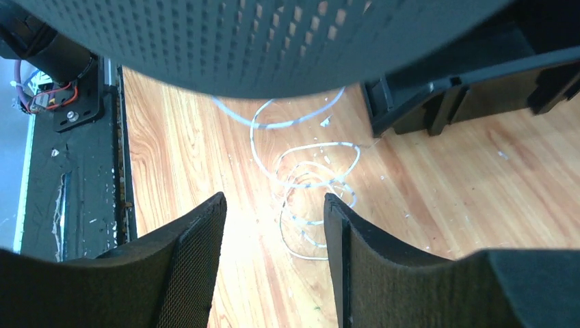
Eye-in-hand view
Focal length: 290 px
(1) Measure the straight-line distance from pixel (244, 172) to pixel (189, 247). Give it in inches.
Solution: 8
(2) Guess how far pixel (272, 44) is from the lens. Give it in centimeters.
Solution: 8
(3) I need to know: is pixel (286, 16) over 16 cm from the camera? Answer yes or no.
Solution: no
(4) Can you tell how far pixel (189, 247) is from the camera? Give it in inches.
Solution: 4
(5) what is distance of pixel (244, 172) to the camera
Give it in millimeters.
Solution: 305
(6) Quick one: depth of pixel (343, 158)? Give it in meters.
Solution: 0.29
